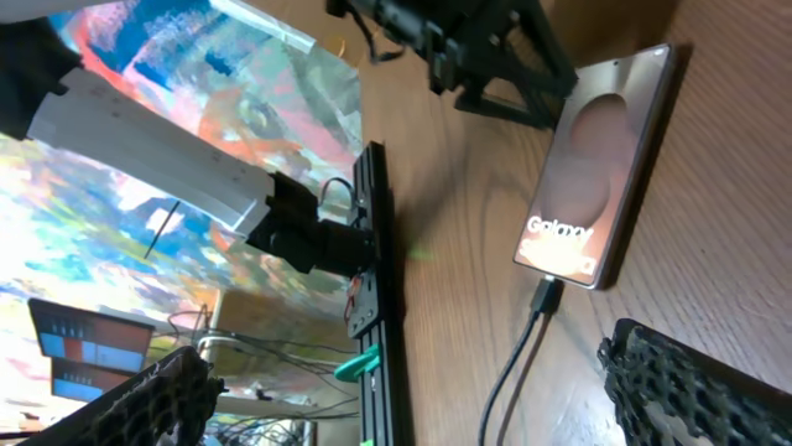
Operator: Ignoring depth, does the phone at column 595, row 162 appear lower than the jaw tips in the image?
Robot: No.
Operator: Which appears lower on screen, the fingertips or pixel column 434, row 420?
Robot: Pixel column 434, row 420.
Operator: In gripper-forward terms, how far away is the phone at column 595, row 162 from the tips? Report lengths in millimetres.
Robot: About 195 millimetres.
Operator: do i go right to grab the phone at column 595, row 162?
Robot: Yes.
